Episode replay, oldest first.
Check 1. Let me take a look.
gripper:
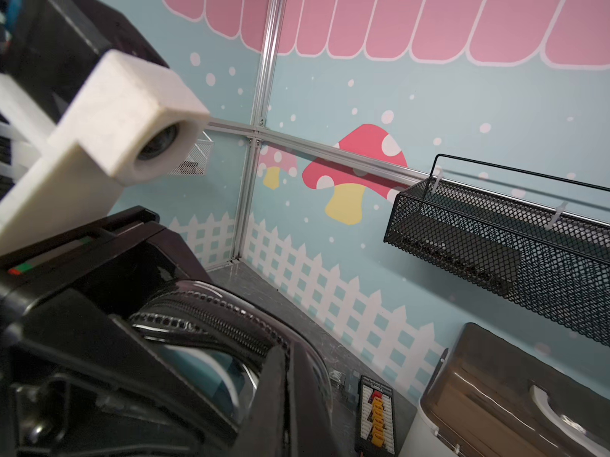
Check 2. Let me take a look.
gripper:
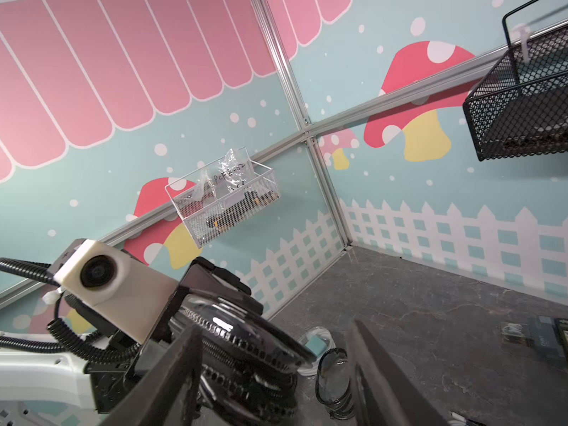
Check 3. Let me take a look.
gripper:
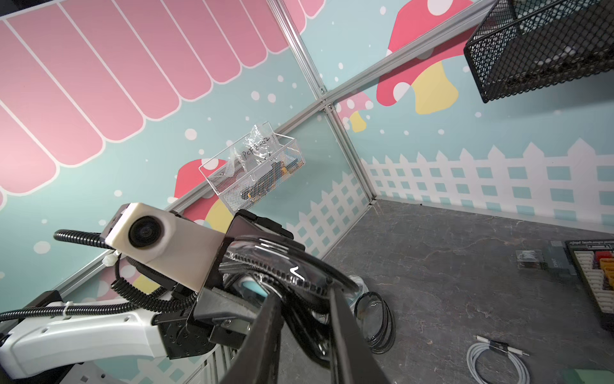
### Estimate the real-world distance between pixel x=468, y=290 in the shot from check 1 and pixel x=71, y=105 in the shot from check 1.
61.5 centimeters

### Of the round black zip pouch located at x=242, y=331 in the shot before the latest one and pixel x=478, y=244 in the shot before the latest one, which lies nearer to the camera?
the round black zip pouch located at x=242, y=331 in the shot before the latest one

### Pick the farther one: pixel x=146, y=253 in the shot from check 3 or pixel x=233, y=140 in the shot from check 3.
pixel x=233, y=140 in the shot from check 3

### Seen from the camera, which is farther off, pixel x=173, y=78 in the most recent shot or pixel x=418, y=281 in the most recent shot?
pixel x=173, y=78 in the most recent shot

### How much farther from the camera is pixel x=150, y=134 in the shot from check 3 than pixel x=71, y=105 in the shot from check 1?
51.9 centimeters

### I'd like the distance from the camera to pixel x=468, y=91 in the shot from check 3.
46.0 centimeters

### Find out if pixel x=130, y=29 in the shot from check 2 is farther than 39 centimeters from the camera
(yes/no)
yes

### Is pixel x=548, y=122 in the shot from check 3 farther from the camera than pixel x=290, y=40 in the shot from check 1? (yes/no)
no

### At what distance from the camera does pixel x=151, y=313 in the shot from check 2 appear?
18.6 centimeters

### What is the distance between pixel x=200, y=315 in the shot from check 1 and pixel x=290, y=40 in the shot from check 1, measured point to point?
81.9 centimeters

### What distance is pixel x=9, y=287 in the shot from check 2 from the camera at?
48.0 centimeters

